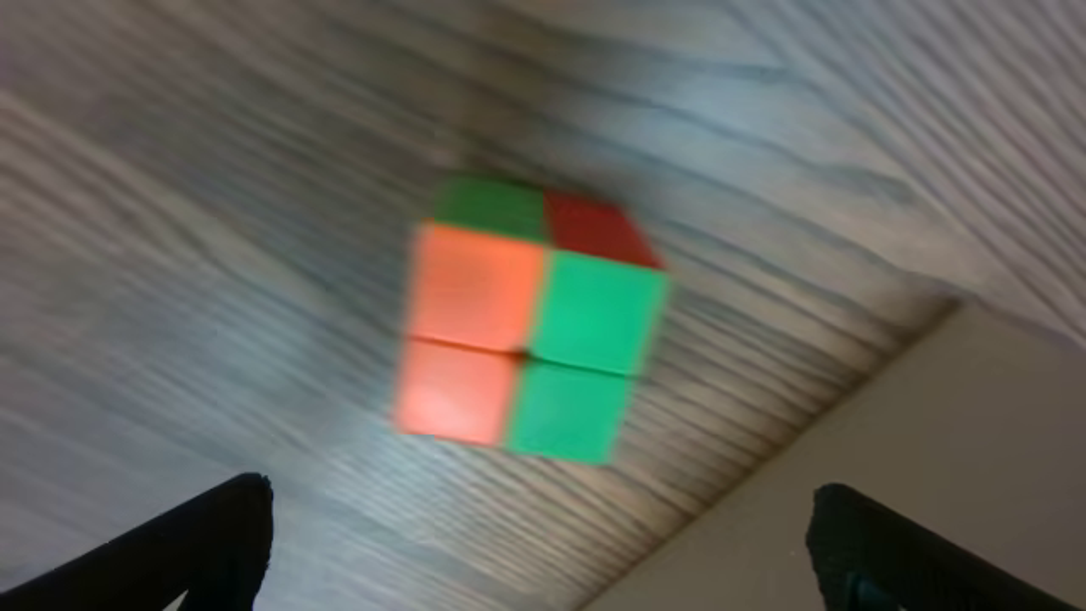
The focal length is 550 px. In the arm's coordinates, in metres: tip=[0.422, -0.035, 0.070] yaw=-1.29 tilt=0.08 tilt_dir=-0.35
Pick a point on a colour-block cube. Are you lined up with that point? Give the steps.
Colour-block cube: at (540, 279)
Spot straight below the gripper: (533, 407)
Offset right in the picture: about 0.001 m
Offset up in the picture: about 0.030 m
Picture right, in the arm's axes = (cos(yaw), sin(yaw)) = (cos(-1.29), sin(-1.29)) = (0.277, -0.961)
Picture up, in the arm's axes = (-sin(yaw), cos(yaw)) = (0.961, 0.277)
Move = offset right * picture right + offset up * picture up = 0.001 * (0.277, -0.961) + 0.030 * (0.961, 0.277) = (0.029, 0.007) m
New position = tip + move = (0.422, -0.035) + (0.029, 0.007) = (0.451, -0.028) m
Length of the move = sqrt(0.029^2 + 0.007^2) = 0.030 m
Lined up (within 0.02 m)? 0.030 >= 0.02, so no
